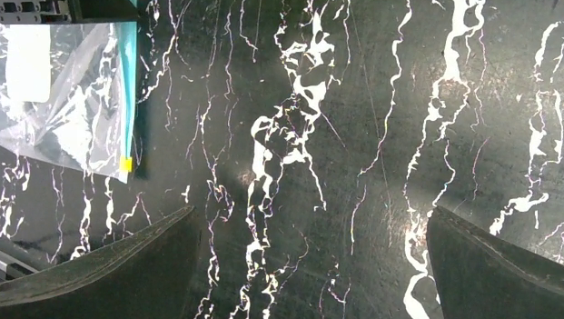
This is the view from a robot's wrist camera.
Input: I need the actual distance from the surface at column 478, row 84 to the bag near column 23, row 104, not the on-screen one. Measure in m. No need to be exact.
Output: Around 0.47 meters
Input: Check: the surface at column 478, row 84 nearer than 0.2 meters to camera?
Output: No
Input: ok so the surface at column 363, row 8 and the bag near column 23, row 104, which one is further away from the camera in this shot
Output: The bag near column 23, row 104
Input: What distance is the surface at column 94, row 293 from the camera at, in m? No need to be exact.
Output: Around 0.08 meters
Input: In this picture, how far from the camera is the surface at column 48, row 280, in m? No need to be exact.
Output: Around 0.08 meters
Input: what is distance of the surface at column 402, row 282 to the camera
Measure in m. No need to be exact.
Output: Around 0.28 meters
